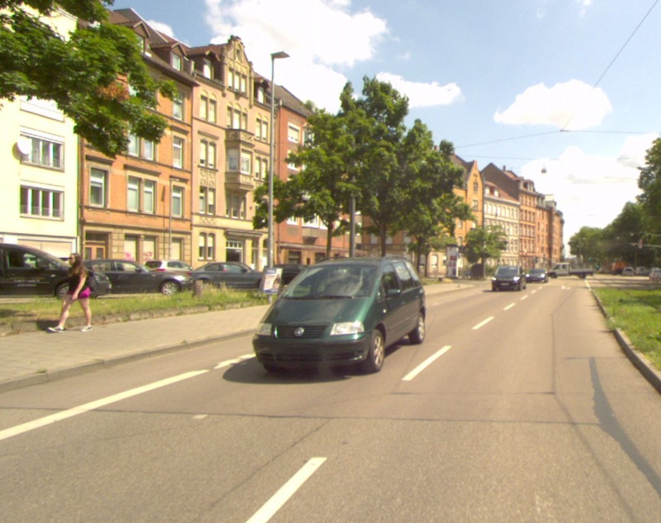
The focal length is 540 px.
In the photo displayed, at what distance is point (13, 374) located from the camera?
30.6 ft

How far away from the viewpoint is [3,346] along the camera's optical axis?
1152 centimetres

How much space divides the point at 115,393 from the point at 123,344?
3.78 m

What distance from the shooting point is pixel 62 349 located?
11297 mm

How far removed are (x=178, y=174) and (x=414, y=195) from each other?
1860 centimetres

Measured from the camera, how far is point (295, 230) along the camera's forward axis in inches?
2165

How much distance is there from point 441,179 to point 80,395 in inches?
942

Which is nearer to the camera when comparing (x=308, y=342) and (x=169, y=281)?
(x=308, y=342)

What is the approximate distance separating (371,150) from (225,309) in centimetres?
1103

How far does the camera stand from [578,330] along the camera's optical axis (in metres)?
12.0

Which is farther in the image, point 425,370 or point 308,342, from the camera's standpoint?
point 425,370

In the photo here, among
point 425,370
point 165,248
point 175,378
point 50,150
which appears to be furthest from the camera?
point 165,248

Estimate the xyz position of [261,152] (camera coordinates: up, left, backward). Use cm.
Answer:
(950, 518, -5031)

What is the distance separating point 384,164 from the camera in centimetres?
2439

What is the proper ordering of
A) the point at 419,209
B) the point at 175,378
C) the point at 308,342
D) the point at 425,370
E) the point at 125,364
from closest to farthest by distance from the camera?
the point at 308,342, the point at 425,370, the point at 175,378, the point at 125,364, the point at 419,209

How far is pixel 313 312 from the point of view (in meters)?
8.07

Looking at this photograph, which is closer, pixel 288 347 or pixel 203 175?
pixel 288 347

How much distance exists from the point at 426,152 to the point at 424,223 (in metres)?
5.87

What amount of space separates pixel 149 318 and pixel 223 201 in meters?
32.3

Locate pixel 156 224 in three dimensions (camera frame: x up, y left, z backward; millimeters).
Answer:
(2475, 10854, -40411)

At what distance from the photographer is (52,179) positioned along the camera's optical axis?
110 ft

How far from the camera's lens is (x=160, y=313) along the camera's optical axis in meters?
15.5

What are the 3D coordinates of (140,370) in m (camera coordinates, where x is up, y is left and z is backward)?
(-1.86, 3.02, -10.24)
